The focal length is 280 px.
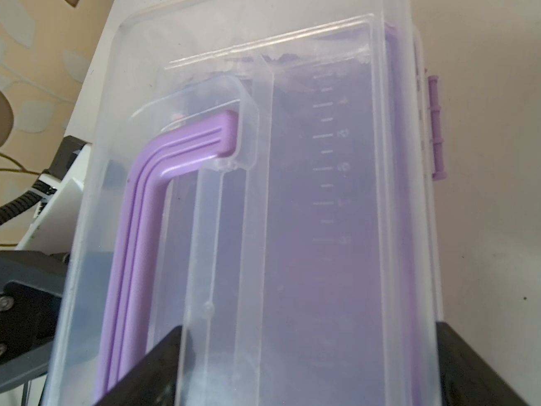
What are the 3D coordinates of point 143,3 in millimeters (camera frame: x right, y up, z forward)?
(-212, 318, 485)

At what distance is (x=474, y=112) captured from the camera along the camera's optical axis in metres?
0.17

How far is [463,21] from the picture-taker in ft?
0.58

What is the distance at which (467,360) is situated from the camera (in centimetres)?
7.2

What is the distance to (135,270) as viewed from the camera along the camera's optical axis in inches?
4.72

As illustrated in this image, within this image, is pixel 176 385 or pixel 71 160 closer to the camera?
pixel 176 385

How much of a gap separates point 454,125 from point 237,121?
0.16 metres

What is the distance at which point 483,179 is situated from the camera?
0.16 metres

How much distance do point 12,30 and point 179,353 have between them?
0.70m

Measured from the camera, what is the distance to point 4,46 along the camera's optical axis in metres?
0.54

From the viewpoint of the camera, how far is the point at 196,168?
0.367ft

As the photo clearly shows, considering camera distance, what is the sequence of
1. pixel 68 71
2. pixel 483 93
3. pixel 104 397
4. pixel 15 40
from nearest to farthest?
pixel 104 397 → pixel 483 93 → pixel 15 40 → pixel 68 71

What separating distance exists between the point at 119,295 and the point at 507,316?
0.20m

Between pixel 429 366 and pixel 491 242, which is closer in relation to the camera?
pixel 429 366

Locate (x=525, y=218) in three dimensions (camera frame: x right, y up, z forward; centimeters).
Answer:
(14.9, -0.9, 14.4)

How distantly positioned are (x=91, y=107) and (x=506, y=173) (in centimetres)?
60.7

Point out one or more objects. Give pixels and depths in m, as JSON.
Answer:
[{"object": "purple handle", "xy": [142, 216], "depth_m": 0.119}]

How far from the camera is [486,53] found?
16.5 cm
